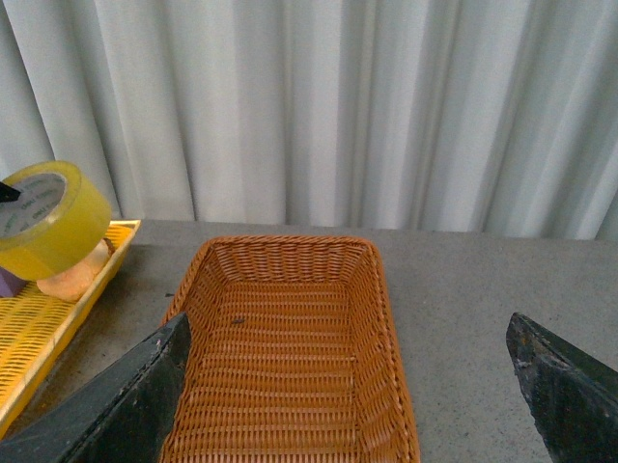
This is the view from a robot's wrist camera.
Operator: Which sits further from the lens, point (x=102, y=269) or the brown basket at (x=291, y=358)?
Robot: point (x=102, y=269)
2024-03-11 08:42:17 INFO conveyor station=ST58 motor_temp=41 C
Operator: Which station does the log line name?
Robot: ST58
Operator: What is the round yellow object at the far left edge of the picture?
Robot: A roll of tape
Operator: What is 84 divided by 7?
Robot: 12
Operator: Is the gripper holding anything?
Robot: No, nothing is visibly held between the two dark fingers.
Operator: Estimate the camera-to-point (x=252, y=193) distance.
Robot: approx. 68.8 centimetres
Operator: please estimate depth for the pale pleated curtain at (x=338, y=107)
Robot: approx. 60.7 centimetres
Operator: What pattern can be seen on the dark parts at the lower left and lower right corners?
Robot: They have a fine woven, carbon-fibre-like pattern.
